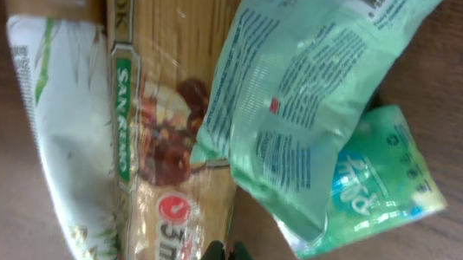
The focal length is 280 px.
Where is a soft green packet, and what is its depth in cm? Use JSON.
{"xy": [313, 48], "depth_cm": 10.2}
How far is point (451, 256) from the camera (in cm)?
15.3
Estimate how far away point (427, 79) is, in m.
0.13
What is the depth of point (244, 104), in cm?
10.8
